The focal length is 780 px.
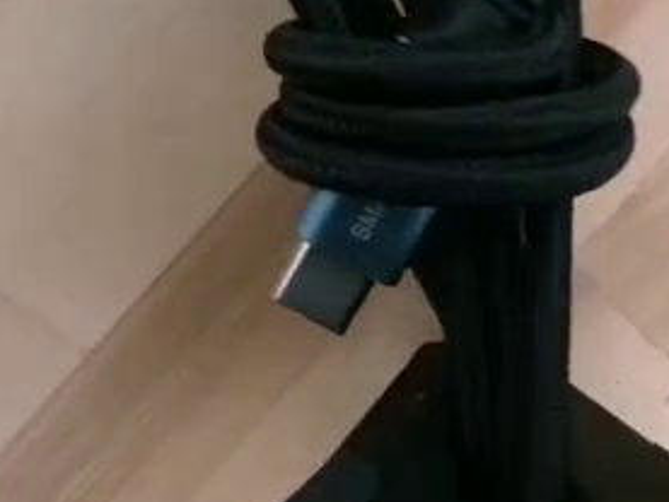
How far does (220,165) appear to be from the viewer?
0.114 metres

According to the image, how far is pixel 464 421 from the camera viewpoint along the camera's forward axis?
85mm

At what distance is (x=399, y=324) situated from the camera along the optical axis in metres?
0.130

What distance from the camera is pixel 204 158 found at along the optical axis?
113 mm

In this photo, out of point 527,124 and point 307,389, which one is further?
point 307,389

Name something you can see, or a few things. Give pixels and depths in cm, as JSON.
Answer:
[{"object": "plug", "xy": [344, 257], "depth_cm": 8.8}]

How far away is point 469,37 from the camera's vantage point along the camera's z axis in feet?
0.255

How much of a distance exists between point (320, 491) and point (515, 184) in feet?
0.110

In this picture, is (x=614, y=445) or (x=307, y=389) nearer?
(x=614, y=445)

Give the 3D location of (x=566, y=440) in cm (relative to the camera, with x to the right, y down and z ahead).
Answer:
(2.2, 1.8, 7.3)

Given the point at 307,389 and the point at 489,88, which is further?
the point at 307,389

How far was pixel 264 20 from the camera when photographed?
0.110m

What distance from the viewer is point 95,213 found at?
111 millimetres

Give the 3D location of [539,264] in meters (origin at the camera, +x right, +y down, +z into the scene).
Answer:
(0.021, 0.001, 0.079)

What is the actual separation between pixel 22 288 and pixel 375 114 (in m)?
0.062

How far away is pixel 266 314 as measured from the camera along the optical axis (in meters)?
0.123

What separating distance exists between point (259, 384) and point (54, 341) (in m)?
0.031
